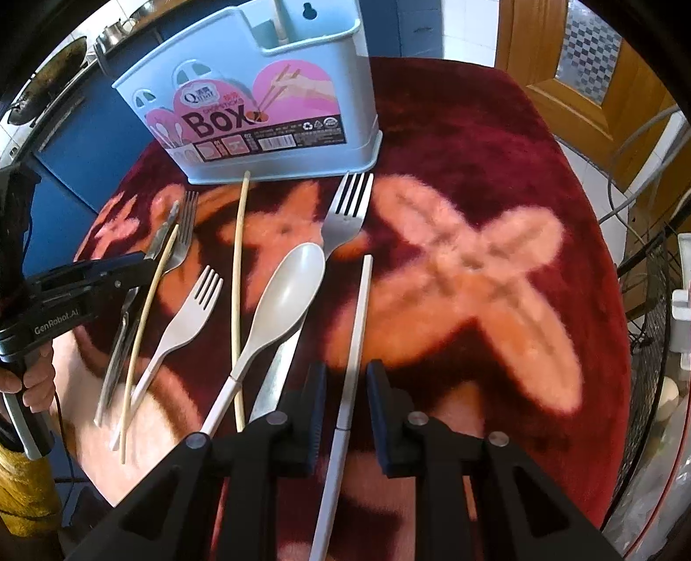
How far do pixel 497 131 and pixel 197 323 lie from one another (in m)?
0.286

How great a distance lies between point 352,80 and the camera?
0.408 feet

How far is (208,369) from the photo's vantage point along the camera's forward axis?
133 millimetres

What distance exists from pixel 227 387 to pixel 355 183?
0.494ft

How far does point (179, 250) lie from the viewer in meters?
0.181

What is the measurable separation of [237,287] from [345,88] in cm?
13.4

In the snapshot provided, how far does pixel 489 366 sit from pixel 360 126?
16.0 centimetres

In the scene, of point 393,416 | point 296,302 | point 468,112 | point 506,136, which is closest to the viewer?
point 393,416

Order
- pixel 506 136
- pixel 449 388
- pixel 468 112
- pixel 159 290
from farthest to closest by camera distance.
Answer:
pixel 468 112
pixel 506 136
pixel 159 290
pixel 449 388

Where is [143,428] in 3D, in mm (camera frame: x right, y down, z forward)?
(-137, 96, 122)

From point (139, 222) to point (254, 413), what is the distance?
23.4 cm

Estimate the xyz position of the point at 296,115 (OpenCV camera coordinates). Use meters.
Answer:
(-0.030, -0.105, 0.146)

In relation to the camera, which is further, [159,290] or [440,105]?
[440,105]

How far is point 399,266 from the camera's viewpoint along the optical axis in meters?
0.145

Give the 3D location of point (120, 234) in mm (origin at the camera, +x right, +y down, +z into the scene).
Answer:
(-244, -56, 215)

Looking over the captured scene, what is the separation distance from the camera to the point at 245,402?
0.401 ft

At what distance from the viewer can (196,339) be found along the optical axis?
0.143 m

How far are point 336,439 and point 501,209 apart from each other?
17.1cm

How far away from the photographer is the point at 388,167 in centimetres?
18.6

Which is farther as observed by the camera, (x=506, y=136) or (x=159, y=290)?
(x=506, y=136)

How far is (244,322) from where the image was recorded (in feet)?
0.466

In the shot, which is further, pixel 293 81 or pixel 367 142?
pixel 367 142

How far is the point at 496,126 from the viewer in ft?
0.641
